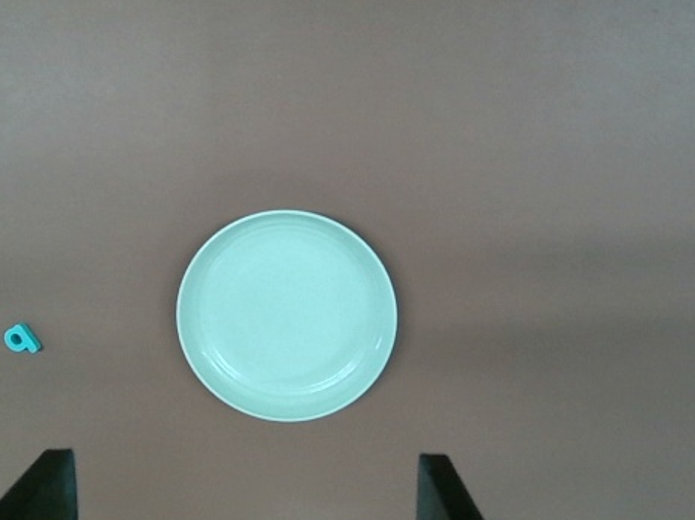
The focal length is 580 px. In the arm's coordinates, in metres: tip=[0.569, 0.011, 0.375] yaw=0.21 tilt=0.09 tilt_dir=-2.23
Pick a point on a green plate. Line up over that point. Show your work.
Green plate: at (288, 314)
Spot straight below the gripper: (302, 250)
Gap right in the image ≈ -0.014 m
Gap up in the image ≈ -0.062 m
Image right, in the arm's axes = (cos(yaw), sin(yaw)) = (cos(0.21), sin(0.21)) = (0.978, 0.208)
Image up, in the arm's axes = (-sin(yaw), cos(yaw)) = (-0.208, 0.978)
Move = gap right * image right + gap up * image up = -0.014 * (0.978, 0.208) + (-0.062) * (-0.208, 0.978) = (-0.001, -0.064) m
New position = tip + move = (0.569, 0.011) + (-0.001, -0.064) = (0.568, -0.053) m
Distance to move = sqrt((-0.001)^2 + (-0.064)^2) = 0.064 m
Already lined up (within 0.02 m)? 0.064 >= 0.02, so no
